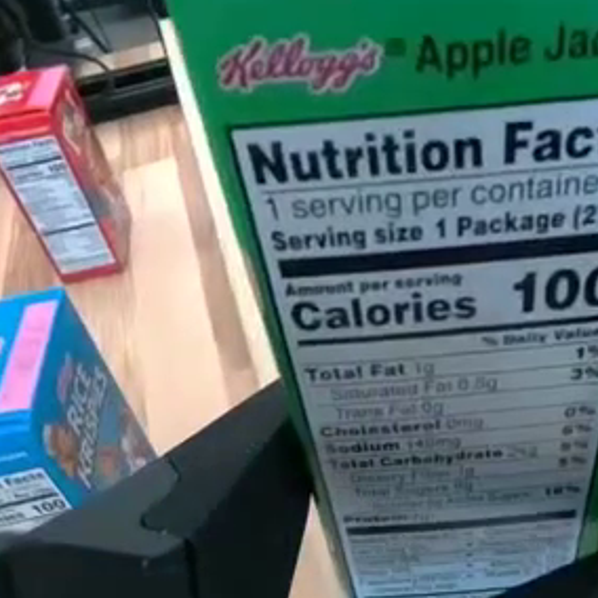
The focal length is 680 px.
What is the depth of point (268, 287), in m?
0.071
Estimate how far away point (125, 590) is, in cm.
4.8
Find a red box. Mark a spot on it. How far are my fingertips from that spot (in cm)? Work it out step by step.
Where the fingertips would meet: pixel (460, 402), depth ≈ 10.9 cm
Red box: pixel (32, 125), depth ≈ 39.3 cm
Ahead = object depth - fingertip depth = 39.3 - 10.9 = 28.4 cm
Right of the fingertips ≈ -22.1 cm
Down from the fingertips ≈ -11.2 cm
Straight-line distance = sqrt(ahead^2 + right^2 + down^2) = sqrt(28.4^2 + (-22.1)^2 + (-11.2)^2) = 37.7 cm
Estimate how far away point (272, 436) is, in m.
0.081
